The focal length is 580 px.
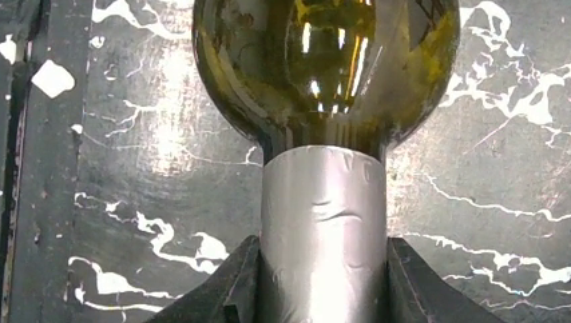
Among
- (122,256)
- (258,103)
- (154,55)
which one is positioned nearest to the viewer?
(258,103)

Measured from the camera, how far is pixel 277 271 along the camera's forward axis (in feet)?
0.395

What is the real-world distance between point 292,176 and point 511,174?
22.5 cm

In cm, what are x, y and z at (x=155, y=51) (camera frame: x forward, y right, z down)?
(31.3, -6.7, -5.8)

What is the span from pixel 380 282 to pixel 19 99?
0.273m

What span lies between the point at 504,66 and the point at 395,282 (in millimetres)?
223

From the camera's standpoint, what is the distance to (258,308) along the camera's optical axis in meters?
0.121

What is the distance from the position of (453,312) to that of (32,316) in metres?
0.322

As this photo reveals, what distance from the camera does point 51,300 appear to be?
0.347 metres

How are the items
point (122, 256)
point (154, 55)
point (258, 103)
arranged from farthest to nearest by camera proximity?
point (122, 256) > point (154, 55) > point (258, 103)

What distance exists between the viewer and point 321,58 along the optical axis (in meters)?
0.129

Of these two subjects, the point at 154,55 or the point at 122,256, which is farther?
the point at 122,256

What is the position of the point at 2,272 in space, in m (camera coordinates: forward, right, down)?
(0.347, -0.163, 0.065)

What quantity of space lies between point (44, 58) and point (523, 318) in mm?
309

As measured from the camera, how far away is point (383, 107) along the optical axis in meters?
0.132

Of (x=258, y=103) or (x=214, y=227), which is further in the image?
(x=214, y=227)

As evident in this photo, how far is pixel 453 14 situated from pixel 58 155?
0.830 feet

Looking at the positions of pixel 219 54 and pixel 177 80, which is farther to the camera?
pixel 177 80

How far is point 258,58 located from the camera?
5.25 inches

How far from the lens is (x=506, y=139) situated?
1.018ft

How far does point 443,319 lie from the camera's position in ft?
0.281

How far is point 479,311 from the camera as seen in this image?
0.089 meters

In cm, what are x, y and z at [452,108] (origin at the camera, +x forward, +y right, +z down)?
(30.9, 9.1, -2.9)
